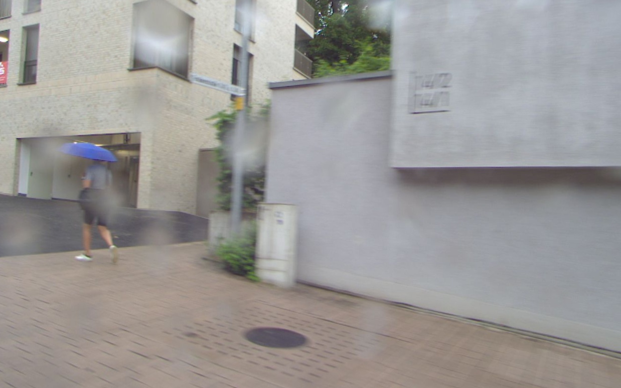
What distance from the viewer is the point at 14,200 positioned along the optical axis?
17090mm

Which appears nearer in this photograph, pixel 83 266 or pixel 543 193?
pixel 543 193

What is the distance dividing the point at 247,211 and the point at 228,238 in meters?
0.55

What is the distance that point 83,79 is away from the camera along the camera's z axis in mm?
18450

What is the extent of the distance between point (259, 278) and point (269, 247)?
484 mm

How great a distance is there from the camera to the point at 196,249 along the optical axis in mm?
9938

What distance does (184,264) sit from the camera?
800cm

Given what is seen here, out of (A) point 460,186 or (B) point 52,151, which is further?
(B) point 52,151

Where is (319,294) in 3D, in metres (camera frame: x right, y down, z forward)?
(0.12, 1.43, 7.26)

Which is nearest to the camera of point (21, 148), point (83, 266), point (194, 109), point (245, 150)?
point (83, 266)

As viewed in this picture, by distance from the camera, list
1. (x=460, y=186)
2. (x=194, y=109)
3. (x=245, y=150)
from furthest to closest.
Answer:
(x=194, y=109)
(x=245, y=150)
(x=460, y=186)

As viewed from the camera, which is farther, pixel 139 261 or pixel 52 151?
pixel 52 151

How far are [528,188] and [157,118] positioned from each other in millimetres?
13430

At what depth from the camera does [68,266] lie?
7139 mm

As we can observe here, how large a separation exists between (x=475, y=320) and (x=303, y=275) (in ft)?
8.57

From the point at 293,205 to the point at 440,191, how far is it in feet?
6.97

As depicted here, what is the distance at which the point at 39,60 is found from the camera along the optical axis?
771 inches

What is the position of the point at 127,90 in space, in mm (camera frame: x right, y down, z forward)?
(-6530, -3551, 17434)

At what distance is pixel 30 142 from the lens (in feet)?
67.2

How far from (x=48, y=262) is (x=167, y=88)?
1104cm

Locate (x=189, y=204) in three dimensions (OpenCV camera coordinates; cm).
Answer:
(-460, 38, 1853)

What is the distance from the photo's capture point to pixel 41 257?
767 cm

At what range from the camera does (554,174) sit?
6.30 m
